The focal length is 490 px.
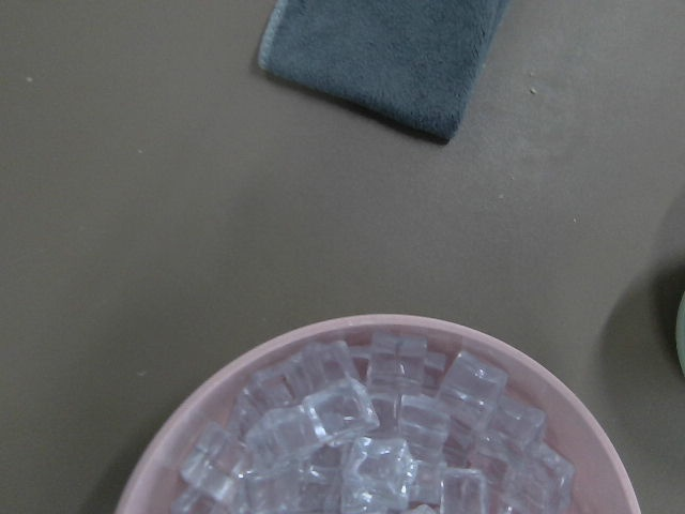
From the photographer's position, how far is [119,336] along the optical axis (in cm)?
27.4

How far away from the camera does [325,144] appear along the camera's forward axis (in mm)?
290

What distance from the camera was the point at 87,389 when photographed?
271mm

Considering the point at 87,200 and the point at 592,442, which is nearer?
the point at 592,442

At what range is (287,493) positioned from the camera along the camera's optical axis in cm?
22.3

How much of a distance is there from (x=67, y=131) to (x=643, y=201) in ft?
1.121

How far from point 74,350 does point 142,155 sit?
11.5cm

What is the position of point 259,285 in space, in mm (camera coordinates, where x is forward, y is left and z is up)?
(281, 48, -17)

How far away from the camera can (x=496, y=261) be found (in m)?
0.292

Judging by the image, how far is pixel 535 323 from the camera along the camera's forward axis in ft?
0.956

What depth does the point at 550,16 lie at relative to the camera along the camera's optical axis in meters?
0.306

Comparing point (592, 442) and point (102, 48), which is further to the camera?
point (102, 48)

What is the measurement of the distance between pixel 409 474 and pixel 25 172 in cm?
26.0

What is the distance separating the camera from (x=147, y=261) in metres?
0.278

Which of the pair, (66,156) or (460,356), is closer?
(460,356)

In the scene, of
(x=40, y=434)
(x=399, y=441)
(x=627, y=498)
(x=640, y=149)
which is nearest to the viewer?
(x=627, y=498)

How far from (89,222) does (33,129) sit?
0.203ft

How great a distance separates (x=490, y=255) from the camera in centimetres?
29.2

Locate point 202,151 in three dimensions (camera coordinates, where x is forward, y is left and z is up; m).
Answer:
(0.284, 0.081, 0.060)

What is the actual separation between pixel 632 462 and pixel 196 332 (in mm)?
264

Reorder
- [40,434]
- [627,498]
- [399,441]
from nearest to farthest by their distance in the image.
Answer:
[627,498]
[399,441]
[40,434]

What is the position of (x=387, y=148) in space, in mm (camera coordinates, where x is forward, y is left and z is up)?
(292, -26, 63)

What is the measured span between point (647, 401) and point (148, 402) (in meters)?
0.288
